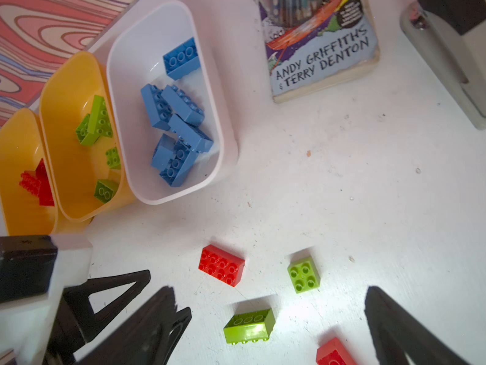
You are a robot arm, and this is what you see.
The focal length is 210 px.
Query: Judging by the image, which way, down or up, should the small lime green brick located at (247,327) go to reach the book?
Result: Up.
Query: Toward which side of the image, left or right, must the book move to be horizontally centred?
Result: Left.
Query: Can you tell me if the book is right or left of the red lego located at (221,264) in this shot?
Result: Right.
Query: To get to the book, what vertical direction in the photo does the red lego located at (221,264) need to move in?
Result: Up.
